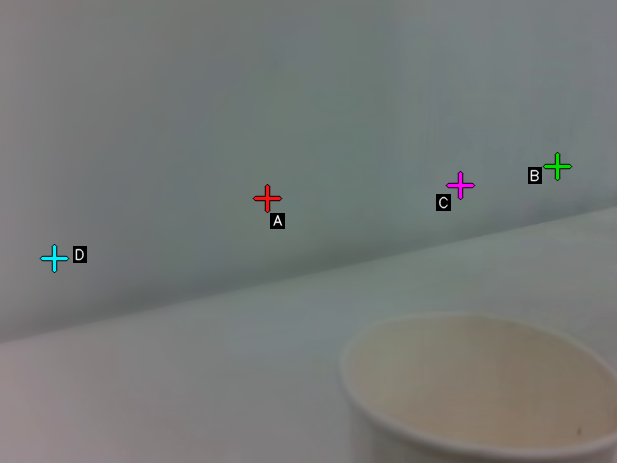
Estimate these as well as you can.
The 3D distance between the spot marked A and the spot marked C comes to 20.4 cm.
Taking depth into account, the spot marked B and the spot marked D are 49.4 cm apart.
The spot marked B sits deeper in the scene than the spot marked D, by 26.4 cm.
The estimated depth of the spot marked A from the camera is 52.5 cm.
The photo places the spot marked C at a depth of 63.7 cm.
